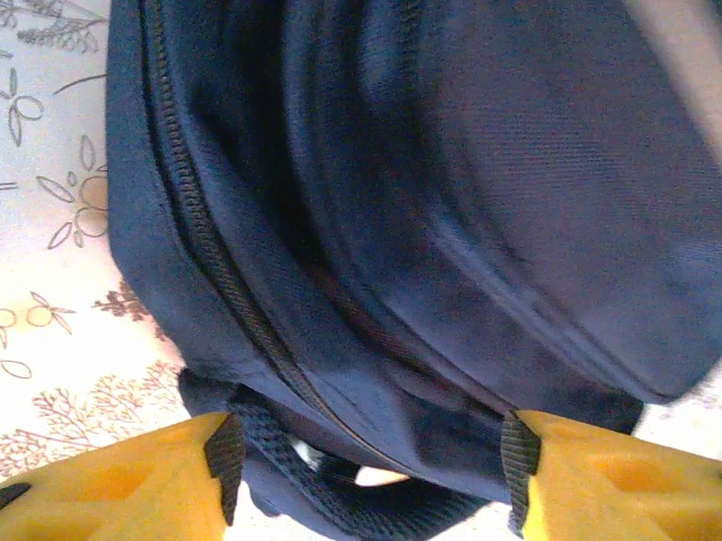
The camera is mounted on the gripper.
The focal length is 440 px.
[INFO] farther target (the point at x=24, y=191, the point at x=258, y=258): the point at x=24, y=191
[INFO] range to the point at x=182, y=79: 0.101 meters
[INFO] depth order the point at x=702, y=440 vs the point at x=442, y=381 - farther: the point at x=702, y=440
